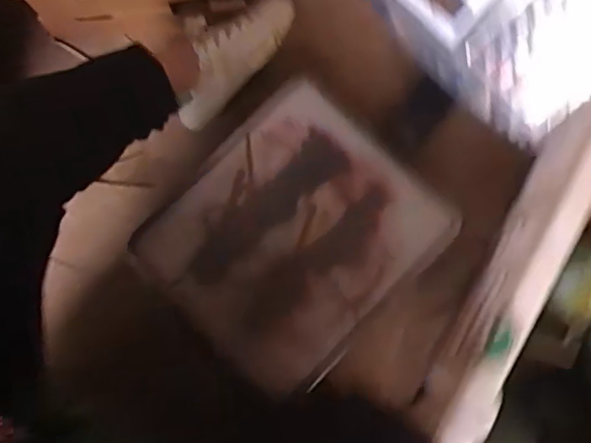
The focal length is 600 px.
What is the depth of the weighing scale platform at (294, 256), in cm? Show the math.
Endpoints: (382, 149), (203, 332)
Real size: about 32.0 cm
Size in the image = sqrt((382 - 203)^2 + (332 - 149)^2) = 256 px
Depth = focal length * real size / size in the image = 600 * 32.0 / 256 = 75.0 cm
